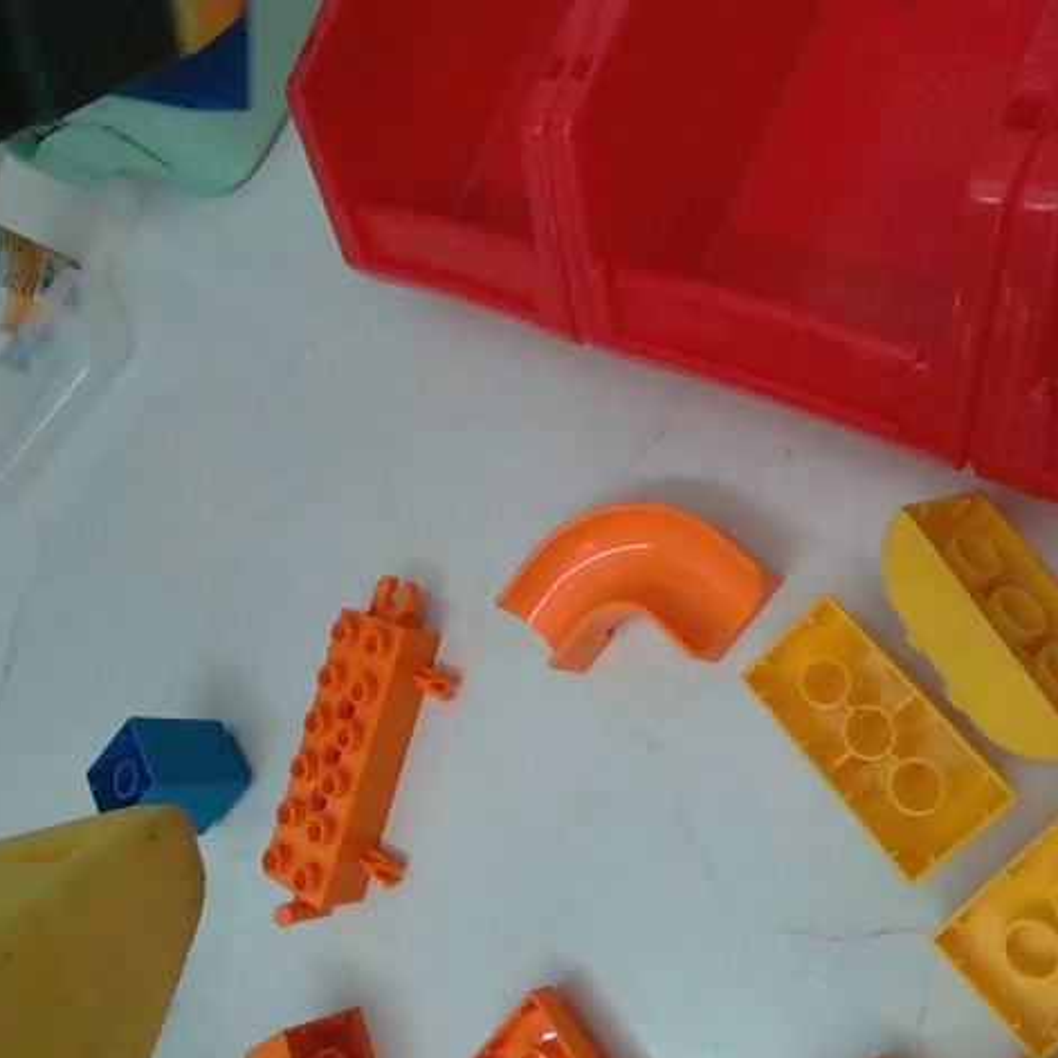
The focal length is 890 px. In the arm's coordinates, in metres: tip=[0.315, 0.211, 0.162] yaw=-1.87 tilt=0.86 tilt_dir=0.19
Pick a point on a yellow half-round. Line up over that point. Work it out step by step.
Yellow half-round: pixel (1011, 616)
Spot straight below the gripper: (904, 815)
Error right in the picture: about 0.027 m
Error up in the picture: about 0.044 m
Picture right, in the arm's axes = (cos(yaw), sin(yaw)) = (cos(-1.87), sin(-1.87)) = (-0.295, -0.956)
Picture up, in the arm's axes = (-sin(yaw), cos(yaw)) = (0.956, -0.295)
Move = error right * picture right + error up * picture up = 0.027 * (-0.295, -0.956) + 0.044 * (0.956, -0.295) = (0.034, -0.039) m
Target = tip + move = (0.315, 0.211) + (0.034, -0.039) = (0.349, 0.172) m
Distance to move = sqrt(0.034^2 + (-0.039)^2) = 0.052 m
Already lined up (within 0.02 m)? 0.052 >= 0.02, so no
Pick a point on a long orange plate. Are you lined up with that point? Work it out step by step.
Long orange plate: pixel (349, 753)
Spot straight below the gripper: (904, 815)
Error right in the picture: about -0.180 m
Error up in the picture: about 0.015 m
Picture right, in the arm's axes = (cos(yaw), sin(yaw)) = (cos(-1.87), sin(-1.87)) = (-0.295, -0.956)
Picture up, in the arm's axes = (-sin(yaw), cos(yaw)) = (0.956, -0.295)
Move = error right * picture right + error up * picture up = -0.180 * (-0.295, -0.956) + 0.015 * (0.956, -0.295) = (0.067, 0.168) m
Target = tip + move = (0.315, 0.211) + (0.067, 0.168) = (0.382, 0.379) m
Distance to move = sqrt(0.067^2 + 0.168^2) = 0.181 m
Lined up (within 0.02 m)? 0.181 >= 0.02, so no
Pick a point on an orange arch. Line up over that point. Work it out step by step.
Orange arch: pixel (641, 580)
Spot straight below the gripper: (904, 815)
Error right in the picture: about -0.072 m
Error up in the picture: about 0.064 m
Picture right, in the arm's axes = (cos(yaw), sin(yaw)) = (cos(-1.87), sin(-1.87)) = (-0.295, -0.956)
Picture up, in the arm's axes = (-sin(yaw), cos(yaw)) = (0.956, -0.295)
Move = error right * picture right + error up * picture up = -0.072 * (-0.295, -0.956) + 0.064 * (0.956, -0.295) = (0.082, 0.050) m
Target = tip + move = (0.315, 0.211) + (0.082, 0.050) = (0.397, 0.261) m
Distance to move = sqrt(0.082^2 + 0.050^2) = 0.096 m
Already lined up (within 0.02 m)? 0.096 >= 0.02, so no
